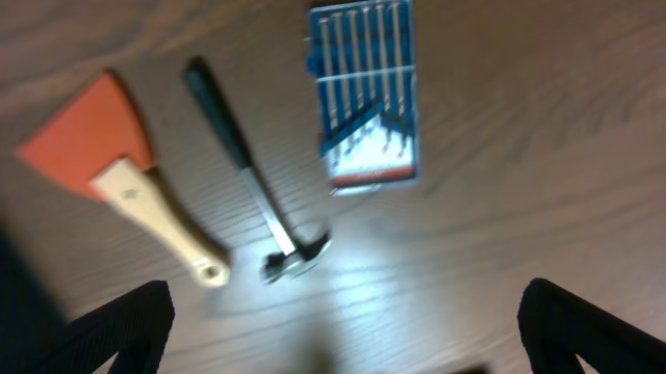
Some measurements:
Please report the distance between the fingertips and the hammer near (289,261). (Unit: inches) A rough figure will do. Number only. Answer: 8
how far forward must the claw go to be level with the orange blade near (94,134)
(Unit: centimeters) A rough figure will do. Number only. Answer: 17
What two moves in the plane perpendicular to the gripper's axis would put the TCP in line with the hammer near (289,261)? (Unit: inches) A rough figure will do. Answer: 1 left / 4 down
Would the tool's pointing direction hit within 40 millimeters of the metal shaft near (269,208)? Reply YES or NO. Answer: NO
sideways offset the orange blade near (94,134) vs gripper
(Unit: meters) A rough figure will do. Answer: 0.18 left
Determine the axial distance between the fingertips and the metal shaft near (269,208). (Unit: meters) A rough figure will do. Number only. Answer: 0.17
